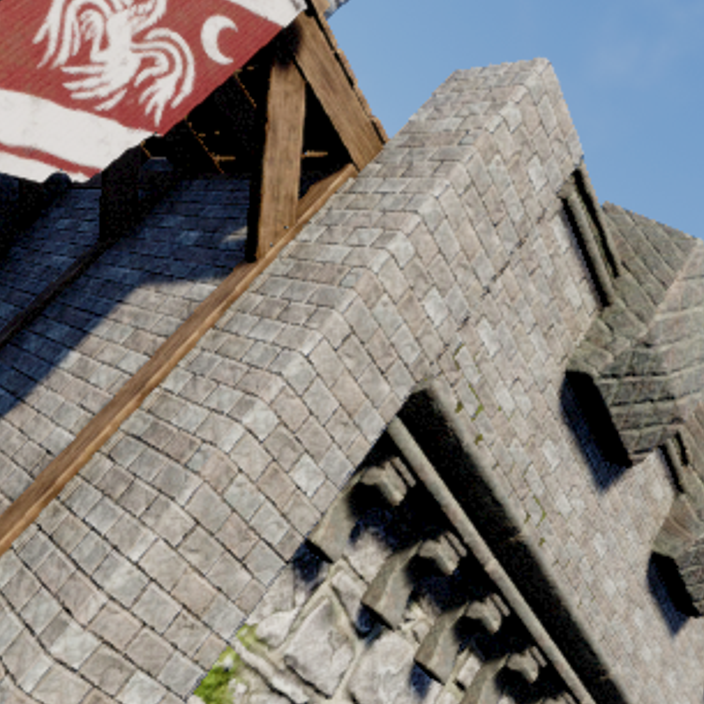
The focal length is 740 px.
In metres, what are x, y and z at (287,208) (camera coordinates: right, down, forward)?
(-0.50, -1.10, 5.54)

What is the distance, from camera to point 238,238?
6067mm

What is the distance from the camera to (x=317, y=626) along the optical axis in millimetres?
5723

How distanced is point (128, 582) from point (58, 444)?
5.11ft

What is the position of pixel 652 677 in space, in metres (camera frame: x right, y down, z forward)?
(3.43, 3.70, 8.88)

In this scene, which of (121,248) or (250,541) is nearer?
(250,541)

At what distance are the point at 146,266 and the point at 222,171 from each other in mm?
1984

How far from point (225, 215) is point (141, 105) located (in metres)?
2.19

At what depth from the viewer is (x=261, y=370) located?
4.57 meters

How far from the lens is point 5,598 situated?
4224 millimetres

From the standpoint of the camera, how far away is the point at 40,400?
226 inches

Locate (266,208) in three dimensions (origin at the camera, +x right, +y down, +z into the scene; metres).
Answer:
(-0.64, -1.08, 5.42)

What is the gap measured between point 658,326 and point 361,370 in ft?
10.1

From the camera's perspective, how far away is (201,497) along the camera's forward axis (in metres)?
4.19

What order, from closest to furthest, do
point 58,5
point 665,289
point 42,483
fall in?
point 58,5, point 42,483, point 665,289

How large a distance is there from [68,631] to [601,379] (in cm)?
457

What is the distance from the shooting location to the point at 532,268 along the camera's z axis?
5980 mm

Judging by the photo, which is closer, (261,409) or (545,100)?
(261,409)

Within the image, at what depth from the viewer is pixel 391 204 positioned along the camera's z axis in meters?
5.24

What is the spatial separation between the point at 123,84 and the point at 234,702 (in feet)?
13.7

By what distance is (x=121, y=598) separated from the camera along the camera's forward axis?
3.96m

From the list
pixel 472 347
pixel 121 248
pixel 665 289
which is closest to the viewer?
pixel 472 347

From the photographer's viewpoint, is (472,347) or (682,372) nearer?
(472,347)
